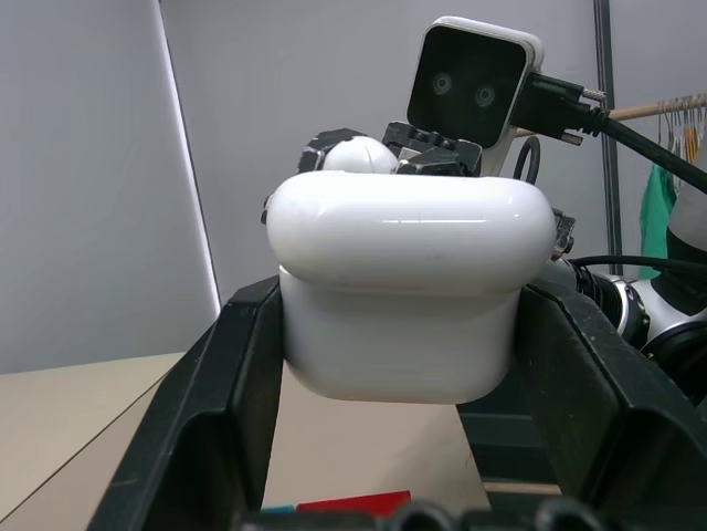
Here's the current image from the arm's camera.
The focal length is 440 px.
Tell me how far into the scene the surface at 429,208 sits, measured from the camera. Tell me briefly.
The surface at 429,208 is at a depth of 7 cm.
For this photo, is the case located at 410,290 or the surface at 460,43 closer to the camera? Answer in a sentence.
Between the case located at 410,290 and the surface at 460,43, the lens is nearest to the case located at 410,290.
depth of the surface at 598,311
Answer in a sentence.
Looking through the camera, the surface at 598,311 is about 7 cm away.
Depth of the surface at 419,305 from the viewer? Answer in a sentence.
From the lens, the surface at 419,305 is about 8 cm away.
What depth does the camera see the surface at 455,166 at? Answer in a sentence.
The surface at 455,166 lies at roughly 15 cm from the camera.
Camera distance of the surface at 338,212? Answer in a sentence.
The distance between the lens and the surface at 338,212 is 7 cm.
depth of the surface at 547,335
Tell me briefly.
The depth of the surface at 547,335 is 8 cm.
